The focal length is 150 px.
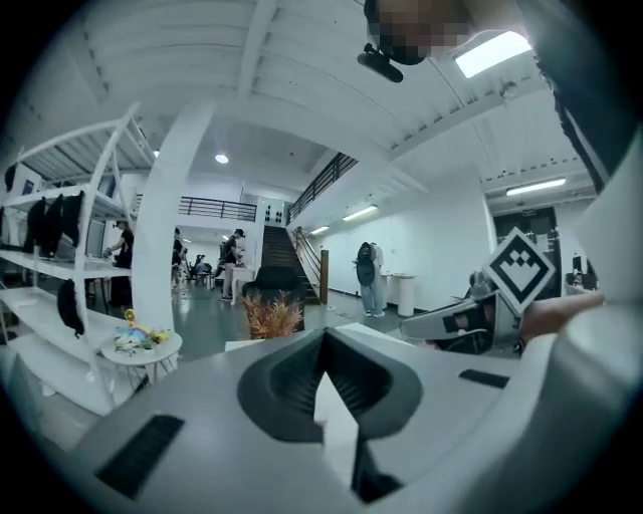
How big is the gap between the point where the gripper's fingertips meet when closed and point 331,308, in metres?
3.146

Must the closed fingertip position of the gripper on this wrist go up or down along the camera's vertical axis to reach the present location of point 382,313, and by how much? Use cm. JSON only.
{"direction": "down", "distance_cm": 98.8}

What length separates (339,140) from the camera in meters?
1.552

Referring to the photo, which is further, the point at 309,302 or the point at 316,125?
the point at 309,302

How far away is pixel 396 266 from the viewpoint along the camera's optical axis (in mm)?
3171

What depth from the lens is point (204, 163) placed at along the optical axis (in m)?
4.655

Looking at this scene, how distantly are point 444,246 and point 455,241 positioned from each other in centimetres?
21.8

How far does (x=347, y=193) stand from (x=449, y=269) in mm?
2584

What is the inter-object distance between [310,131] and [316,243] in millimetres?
4368

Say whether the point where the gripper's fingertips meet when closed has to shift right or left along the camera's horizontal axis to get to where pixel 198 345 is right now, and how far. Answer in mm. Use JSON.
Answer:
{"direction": "left", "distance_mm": 1387}

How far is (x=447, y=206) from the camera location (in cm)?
223.1

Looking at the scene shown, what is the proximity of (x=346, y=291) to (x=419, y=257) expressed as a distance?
249.1 cm

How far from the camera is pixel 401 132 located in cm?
150.4

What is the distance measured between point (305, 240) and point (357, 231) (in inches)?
62.31

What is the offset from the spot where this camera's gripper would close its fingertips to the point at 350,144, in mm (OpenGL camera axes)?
(321, 1438, -1504)

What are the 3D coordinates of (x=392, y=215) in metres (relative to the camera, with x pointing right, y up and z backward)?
(1.613, 0.949, -3.317)

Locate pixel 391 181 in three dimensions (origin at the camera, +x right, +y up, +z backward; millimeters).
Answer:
(1335, 1471, -2668)

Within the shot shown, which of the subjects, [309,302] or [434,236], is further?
[309,302]

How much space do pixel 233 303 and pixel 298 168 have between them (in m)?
6.067

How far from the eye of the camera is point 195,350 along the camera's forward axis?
1145 mm

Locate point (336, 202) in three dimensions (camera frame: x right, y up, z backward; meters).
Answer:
(0.325, 1.385, -3.787)

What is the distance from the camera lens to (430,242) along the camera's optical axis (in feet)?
8.294

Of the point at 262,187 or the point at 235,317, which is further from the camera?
the point at 262,187

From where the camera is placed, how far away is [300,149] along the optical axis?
495.2cm

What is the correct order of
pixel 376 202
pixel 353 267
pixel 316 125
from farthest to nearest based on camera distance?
pixel 353 267 → pixel 376 202 → pixel 316 125

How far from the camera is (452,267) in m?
2.140

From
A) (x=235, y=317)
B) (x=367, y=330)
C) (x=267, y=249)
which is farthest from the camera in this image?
(x=267, y=249)
